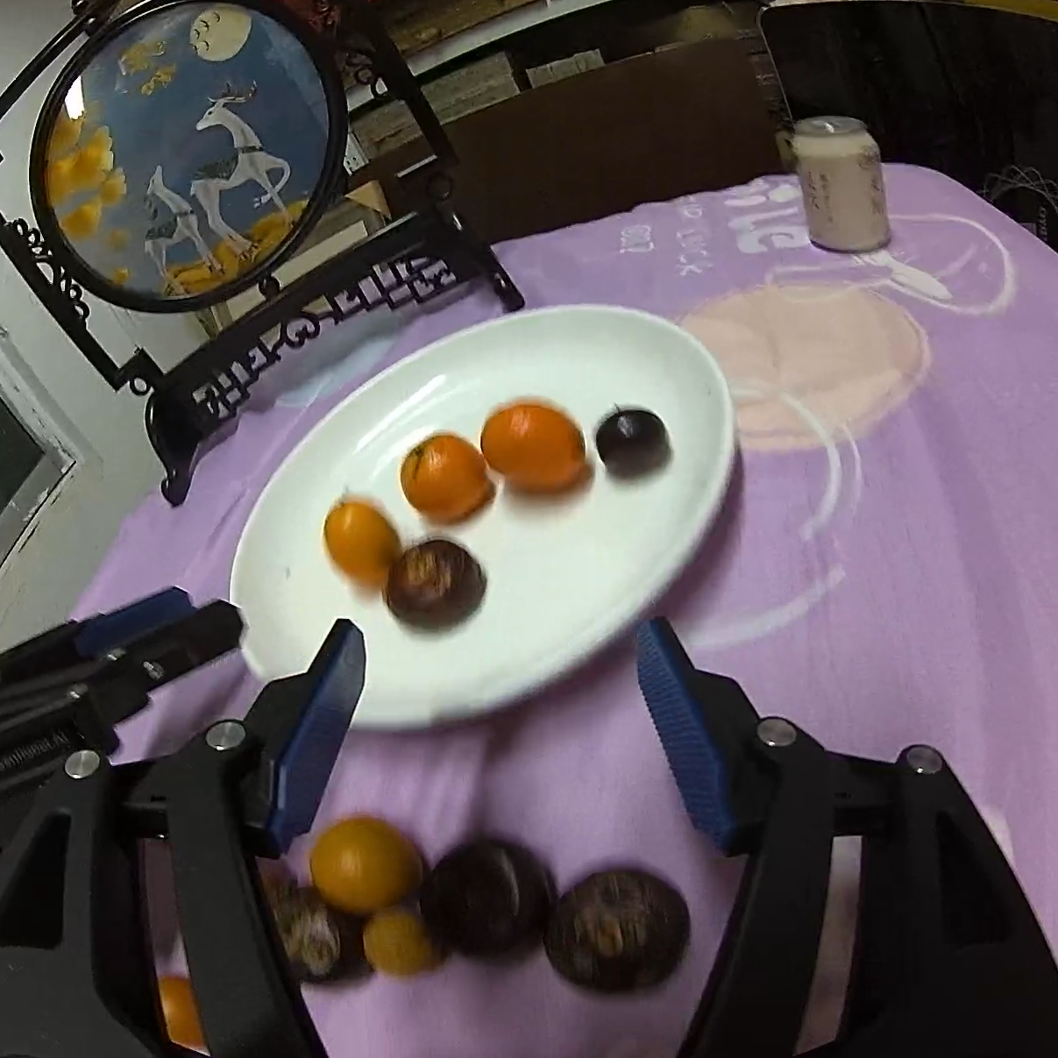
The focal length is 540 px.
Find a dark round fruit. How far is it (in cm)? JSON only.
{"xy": [485, 901], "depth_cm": 11.6}
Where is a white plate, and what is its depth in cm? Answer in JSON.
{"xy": [572, 569], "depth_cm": 20.7}
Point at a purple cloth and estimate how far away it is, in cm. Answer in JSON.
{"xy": [962, 541], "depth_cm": 14.0}
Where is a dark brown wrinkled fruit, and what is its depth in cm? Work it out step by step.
Position in the image: (436, 585)
Edges: (393, 612), (474, 558)
Apparent size = sqrt((474 - 393)^2 + (612 - 558)^2) = 97 px
Real size ≈ 3.9 cm
Distance from the camera = focal length * real size / apparent size = 540 * 3.9 / 97 = 21.7 cm
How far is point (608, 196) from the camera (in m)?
0.935
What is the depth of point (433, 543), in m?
0.217
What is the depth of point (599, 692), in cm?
17.4
